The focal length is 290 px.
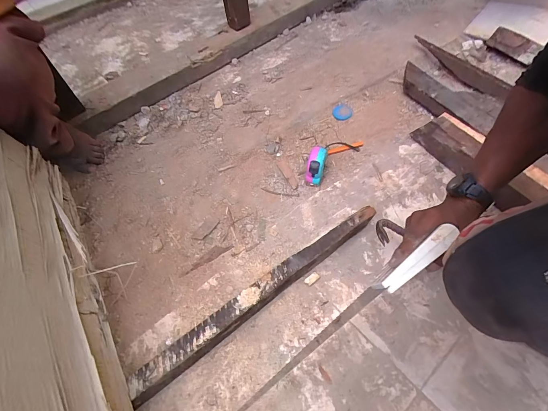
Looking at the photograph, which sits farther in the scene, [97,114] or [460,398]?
[97,114]

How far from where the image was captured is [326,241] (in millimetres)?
573

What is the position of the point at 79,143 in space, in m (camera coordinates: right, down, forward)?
(-0.511, -0.164, 0.773)

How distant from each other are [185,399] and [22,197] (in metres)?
0.435

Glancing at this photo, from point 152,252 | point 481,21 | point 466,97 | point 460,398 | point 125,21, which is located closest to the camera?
point 460,398

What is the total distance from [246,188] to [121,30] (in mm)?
971

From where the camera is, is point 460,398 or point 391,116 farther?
point 391,116

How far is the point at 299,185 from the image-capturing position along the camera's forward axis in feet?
2.370

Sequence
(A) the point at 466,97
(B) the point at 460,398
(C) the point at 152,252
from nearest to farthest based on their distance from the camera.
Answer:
(B) the point at 460,398, (C) the point at 152,252, (A) the point at 466,97

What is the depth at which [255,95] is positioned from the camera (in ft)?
2.943

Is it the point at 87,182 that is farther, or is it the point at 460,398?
the point at 87,182

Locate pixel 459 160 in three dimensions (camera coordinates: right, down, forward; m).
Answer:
(0.419, -0.101, 0.666)

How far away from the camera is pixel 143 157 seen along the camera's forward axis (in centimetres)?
79.8

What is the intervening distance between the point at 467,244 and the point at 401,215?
38.0 cm

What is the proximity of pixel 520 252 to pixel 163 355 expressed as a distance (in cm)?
49.8

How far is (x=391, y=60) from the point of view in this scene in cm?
92.6

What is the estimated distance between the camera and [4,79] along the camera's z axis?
45.5 cm

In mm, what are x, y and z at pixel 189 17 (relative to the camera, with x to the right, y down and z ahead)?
(-352, -782, 1220)

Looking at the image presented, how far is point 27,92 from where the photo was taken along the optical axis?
1.658 feet

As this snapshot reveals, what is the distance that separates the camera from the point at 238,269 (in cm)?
61.7

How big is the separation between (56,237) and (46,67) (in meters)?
0.338

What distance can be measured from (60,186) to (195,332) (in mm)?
415

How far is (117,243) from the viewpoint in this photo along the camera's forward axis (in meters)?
0.672
